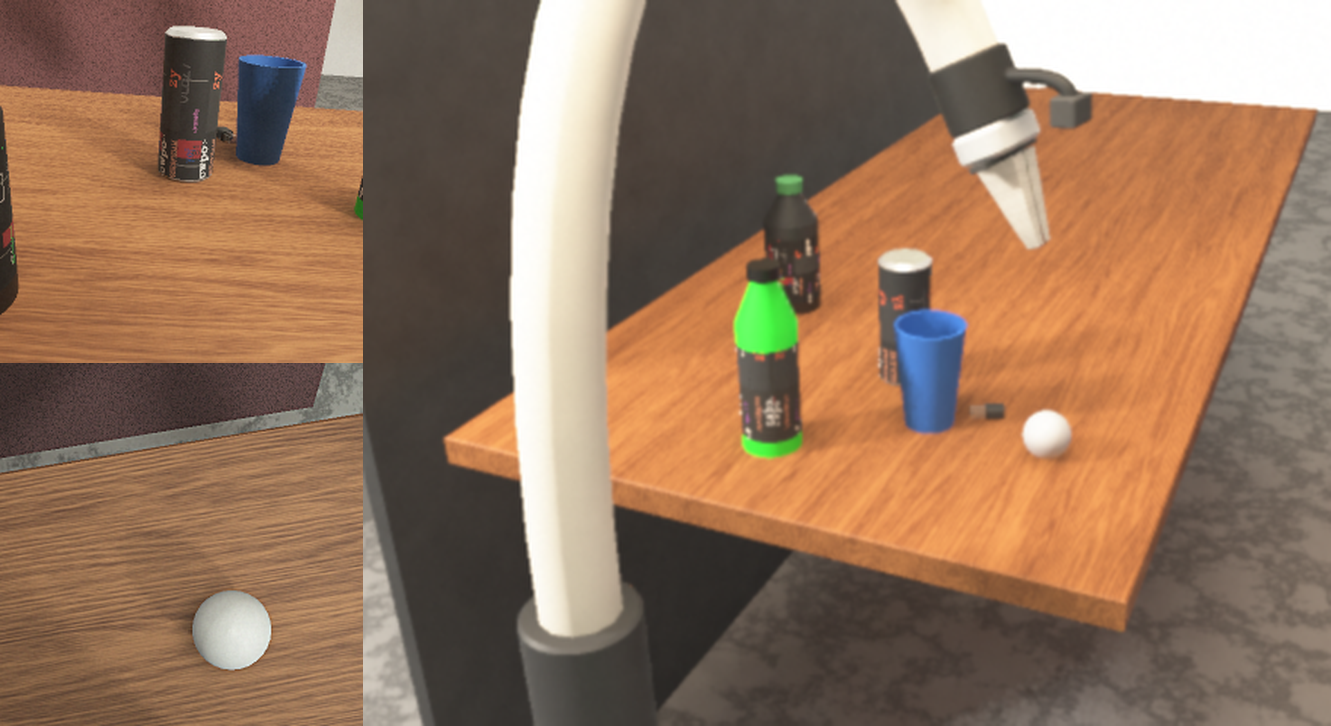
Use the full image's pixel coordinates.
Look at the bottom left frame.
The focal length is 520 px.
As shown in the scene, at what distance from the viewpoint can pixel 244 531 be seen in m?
0.309

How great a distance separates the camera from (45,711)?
312mm

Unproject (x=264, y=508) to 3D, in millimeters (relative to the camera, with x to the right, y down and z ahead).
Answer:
(50, -22, 309)

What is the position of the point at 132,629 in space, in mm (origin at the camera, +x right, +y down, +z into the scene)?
(-28, 50, 311)

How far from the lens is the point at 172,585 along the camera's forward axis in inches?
12.24

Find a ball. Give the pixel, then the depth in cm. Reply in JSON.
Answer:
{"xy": [230, 630], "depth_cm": 26.0}

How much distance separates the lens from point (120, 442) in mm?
1076

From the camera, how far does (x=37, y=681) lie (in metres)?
0.315

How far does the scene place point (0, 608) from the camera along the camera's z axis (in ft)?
1.061

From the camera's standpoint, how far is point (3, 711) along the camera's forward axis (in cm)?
31.5

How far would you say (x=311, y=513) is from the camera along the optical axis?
1.000 ft
